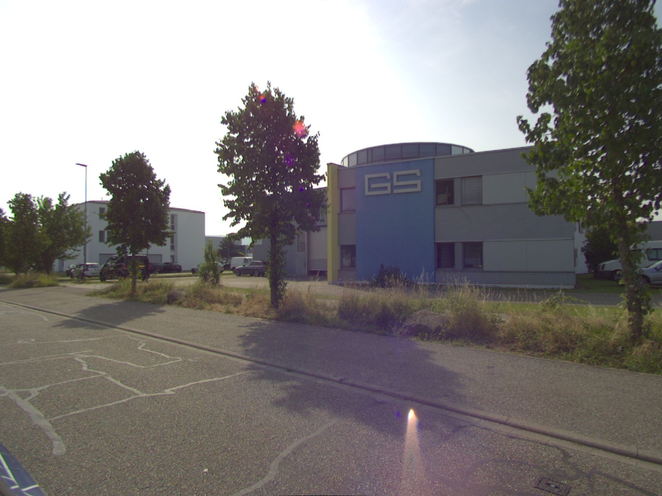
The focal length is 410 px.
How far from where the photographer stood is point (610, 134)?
20.2 feet

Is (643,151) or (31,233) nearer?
(643,151)

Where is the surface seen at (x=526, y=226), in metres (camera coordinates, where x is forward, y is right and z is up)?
(20.38, 9.60, 1.01)

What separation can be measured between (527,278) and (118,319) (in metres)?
17.9

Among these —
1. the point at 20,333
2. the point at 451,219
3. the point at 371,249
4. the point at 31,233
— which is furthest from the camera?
the point at 31,233

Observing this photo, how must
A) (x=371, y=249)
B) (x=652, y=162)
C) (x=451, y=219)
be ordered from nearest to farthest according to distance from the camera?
(x=652, y=162), (x=451, y=219), (x=371, y=249)

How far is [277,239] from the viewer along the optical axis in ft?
35.4

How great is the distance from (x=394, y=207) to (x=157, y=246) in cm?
1267

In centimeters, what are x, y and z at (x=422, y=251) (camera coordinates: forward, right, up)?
(2245, 493, -17)

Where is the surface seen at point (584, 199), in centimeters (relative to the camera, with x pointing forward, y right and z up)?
(634, 385, 71)

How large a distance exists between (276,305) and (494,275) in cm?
1391

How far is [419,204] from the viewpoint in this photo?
22.6 m

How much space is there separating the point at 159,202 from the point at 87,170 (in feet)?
53.4

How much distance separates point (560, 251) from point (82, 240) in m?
35.2

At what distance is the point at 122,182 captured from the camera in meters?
15.9

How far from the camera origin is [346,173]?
24.6m

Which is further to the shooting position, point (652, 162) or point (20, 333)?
point (20, 333)

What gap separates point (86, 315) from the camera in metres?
12.1

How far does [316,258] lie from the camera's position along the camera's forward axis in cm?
3760

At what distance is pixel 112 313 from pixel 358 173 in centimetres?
1570

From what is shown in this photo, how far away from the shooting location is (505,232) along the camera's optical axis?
2079 cm

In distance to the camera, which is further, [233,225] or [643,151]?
[233,225]

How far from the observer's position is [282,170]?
1034 centimetres
